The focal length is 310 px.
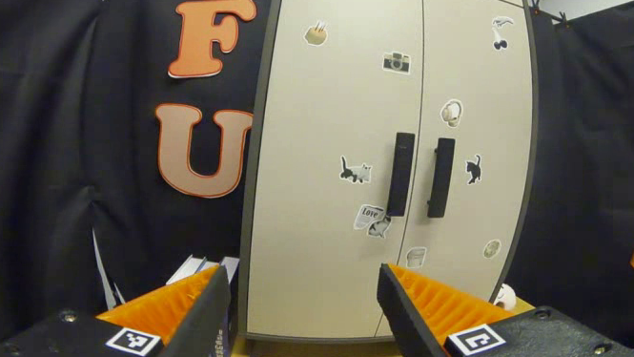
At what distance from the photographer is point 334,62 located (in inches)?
17.96

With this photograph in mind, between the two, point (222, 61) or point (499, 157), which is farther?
point (222, 61)

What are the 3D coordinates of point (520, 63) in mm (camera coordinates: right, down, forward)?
(420, -239, 479)

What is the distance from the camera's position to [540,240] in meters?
1.063

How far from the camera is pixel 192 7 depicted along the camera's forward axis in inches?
33.13

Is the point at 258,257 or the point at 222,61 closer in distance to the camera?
the point at 258,257

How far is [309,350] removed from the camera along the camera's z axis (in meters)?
0.639

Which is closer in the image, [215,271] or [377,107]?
[215,271]

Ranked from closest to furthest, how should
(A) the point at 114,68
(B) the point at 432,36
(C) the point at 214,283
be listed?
(C) the point at 214,283 < (B) the point at 432,36 < (A) the point at 114,68

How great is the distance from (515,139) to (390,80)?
0.292 metres

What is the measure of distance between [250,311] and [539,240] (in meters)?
1.208

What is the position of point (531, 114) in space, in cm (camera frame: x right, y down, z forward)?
(44.1, -12.3, 49.9)

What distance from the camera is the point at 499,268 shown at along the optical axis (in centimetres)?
55.8

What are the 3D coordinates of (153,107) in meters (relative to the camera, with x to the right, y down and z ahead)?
(-0.562, -0.254, 0.908)

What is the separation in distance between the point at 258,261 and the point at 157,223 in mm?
688

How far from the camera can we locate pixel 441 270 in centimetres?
54.6

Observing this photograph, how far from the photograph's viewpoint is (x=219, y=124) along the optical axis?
0.937m

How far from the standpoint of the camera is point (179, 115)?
0.913m

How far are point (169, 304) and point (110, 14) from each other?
119.1 centimetres

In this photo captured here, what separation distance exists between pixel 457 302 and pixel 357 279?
45.0 centimetres

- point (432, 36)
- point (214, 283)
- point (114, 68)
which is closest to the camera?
point (214, 283)

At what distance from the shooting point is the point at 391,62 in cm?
46.3

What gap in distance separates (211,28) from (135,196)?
2.404ft
